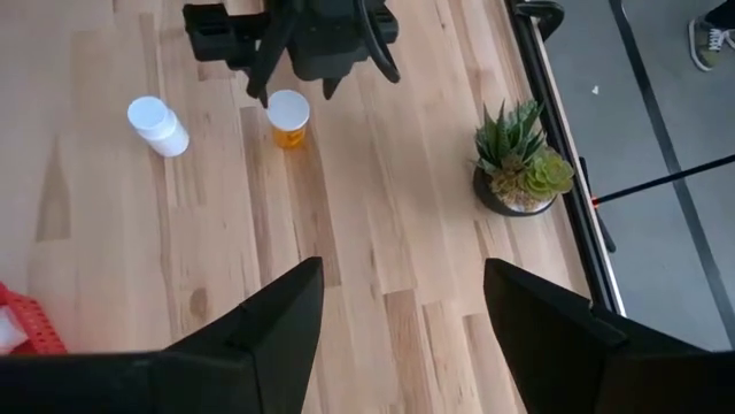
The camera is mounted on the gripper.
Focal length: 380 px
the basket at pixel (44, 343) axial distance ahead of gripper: 172 millimeters
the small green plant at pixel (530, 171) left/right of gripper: right
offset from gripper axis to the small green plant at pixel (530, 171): right by 165 millimeters, then down by 55 millimeters
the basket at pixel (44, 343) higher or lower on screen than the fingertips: lower
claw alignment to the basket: left by 307 millimeters, then down by 175 millimeters
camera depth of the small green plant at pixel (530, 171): 422 millimeters
